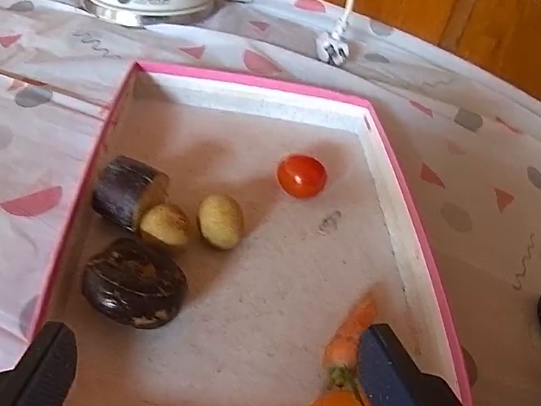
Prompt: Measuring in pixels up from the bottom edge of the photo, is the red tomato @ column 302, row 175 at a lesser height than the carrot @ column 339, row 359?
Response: no

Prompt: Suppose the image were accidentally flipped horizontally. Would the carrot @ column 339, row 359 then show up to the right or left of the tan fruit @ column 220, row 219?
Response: left

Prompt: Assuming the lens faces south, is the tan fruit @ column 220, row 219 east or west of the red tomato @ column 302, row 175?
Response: east

